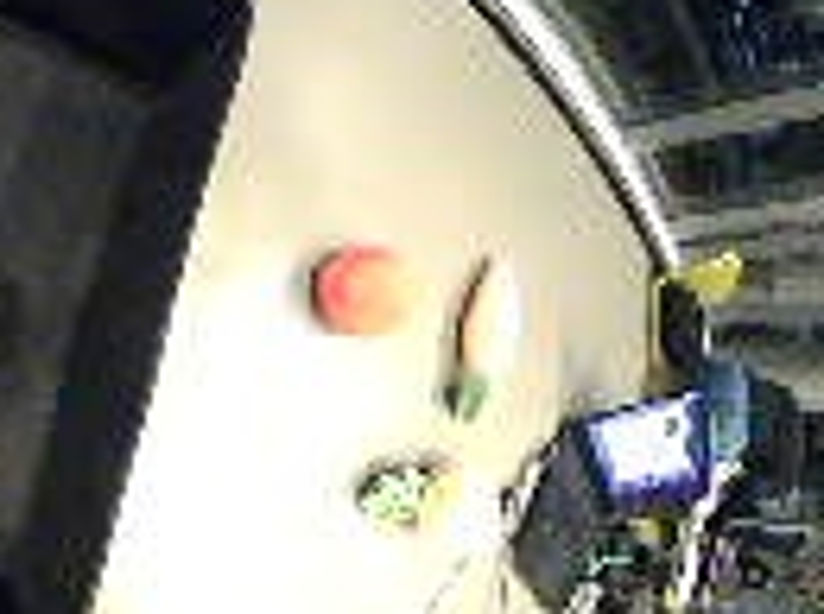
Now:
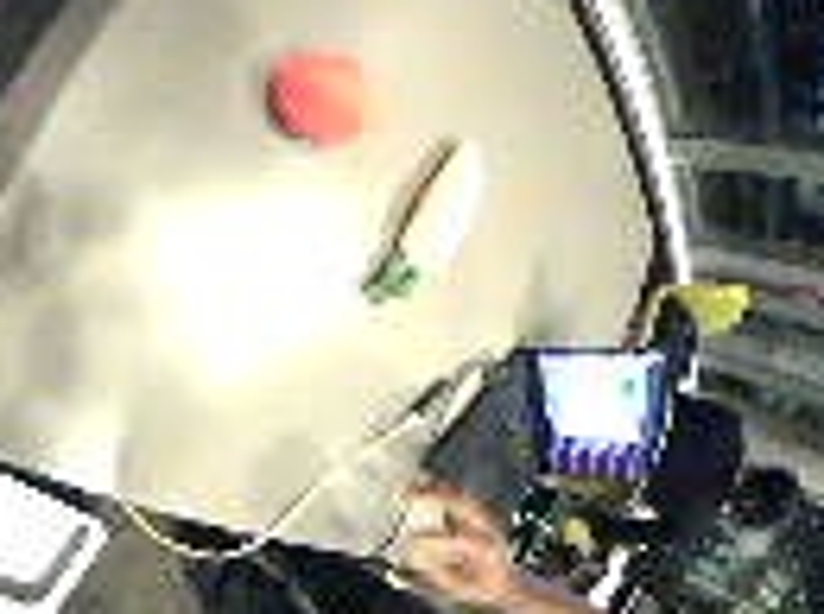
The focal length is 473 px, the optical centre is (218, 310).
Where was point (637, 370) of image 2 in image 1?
[676, 409]
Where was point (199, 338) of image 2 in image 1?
[299, 550]
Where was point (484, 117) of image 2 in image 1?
[491, 229]
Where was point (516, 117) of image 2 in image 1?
[516, 213]
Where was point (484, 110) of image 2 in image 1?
[490, 223]
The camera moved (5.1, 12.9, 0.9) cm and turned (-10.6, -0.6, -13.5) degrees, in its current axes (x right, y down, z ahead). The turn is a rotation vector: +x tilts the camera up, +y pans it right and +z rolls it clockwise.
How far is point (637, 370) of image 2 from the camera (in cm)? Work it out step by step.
In image 1: (676, 409)
Lens distortion: too large to triangulate
Estimated depth ≈ 55.9 cm
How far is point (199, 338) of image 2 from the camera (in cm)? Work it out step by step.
In image 1: (299, 550)
Lens distortion: too large to triangulate
Estimated depth ≈ 42.8 cm
